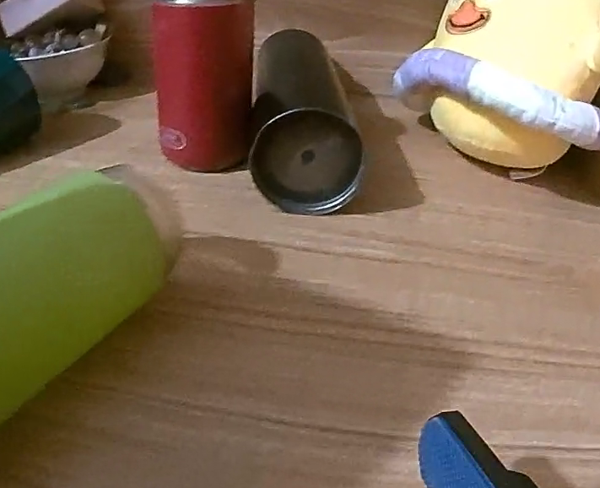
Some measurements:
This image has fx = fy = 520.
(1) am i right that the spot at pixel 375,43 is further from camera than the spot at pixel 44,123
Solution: yes
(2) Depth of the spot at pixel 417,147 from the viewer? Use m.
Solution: 0.392
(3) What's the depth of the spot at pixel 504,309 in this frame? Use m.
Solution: 0.243
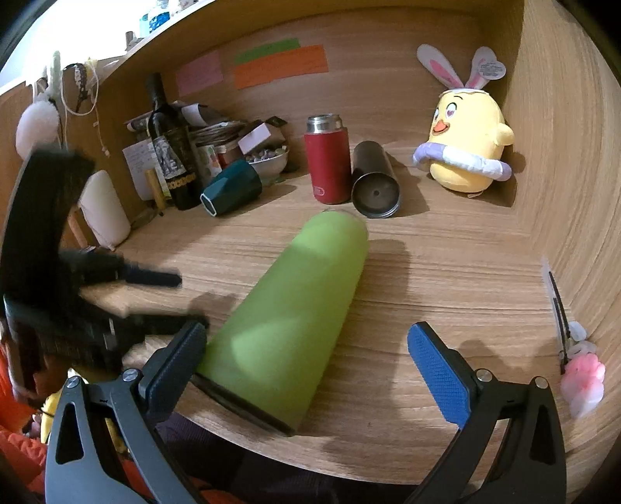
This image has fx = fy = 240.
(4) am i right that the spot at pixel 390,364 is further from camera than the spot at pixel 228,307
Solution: no
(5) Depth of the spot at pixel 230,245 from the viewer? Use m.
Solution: 0.301
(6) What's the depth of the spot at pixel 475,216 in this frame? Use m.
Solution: 0.269
